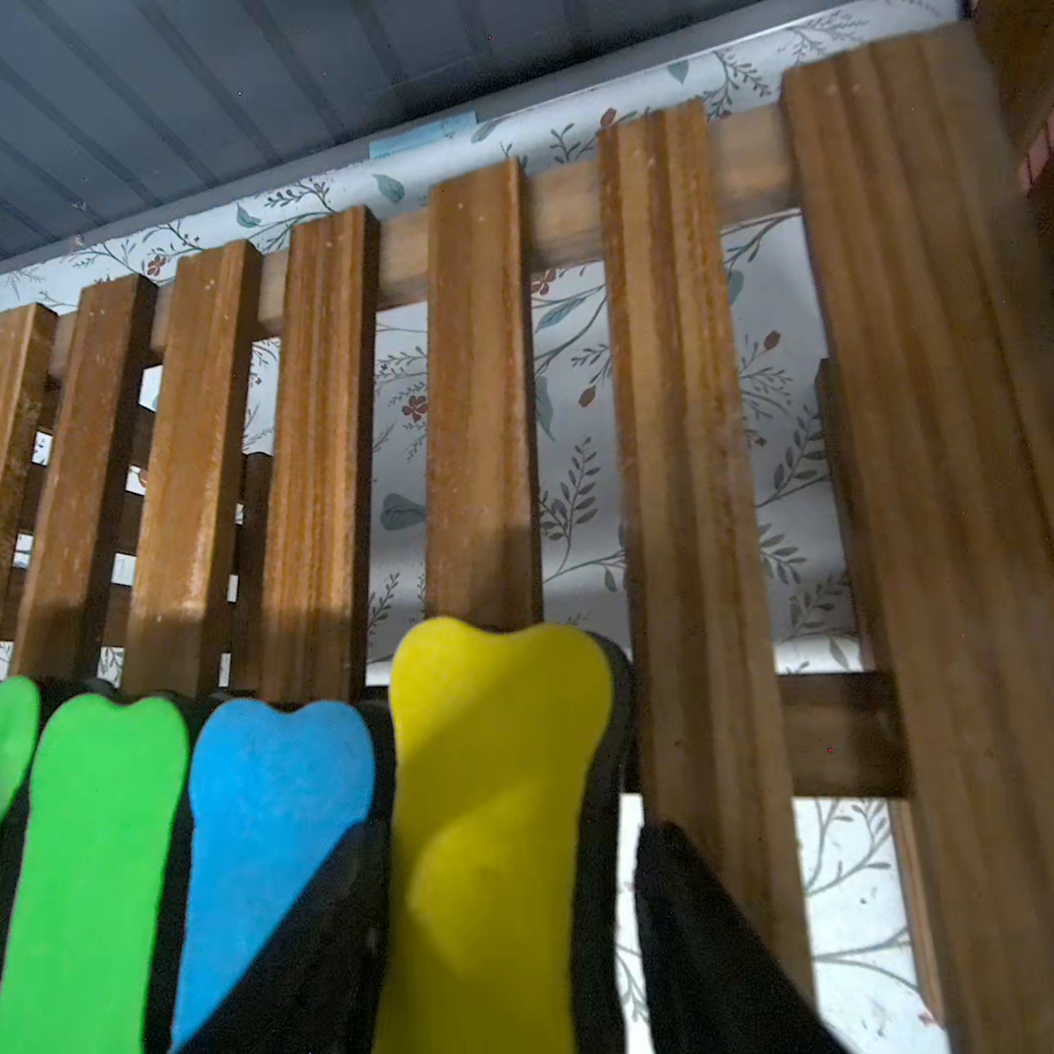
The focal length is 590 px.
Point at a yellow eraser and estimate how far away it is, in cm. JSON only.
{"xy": [487, 820], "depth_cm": 8.6}
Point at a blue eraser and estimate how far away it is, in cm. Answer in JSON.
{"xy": [269, 820], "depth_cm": 10.2}
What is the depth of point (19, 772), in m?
0.121
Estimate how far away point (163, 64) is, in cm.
35.9
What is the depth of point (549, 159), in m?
0.323
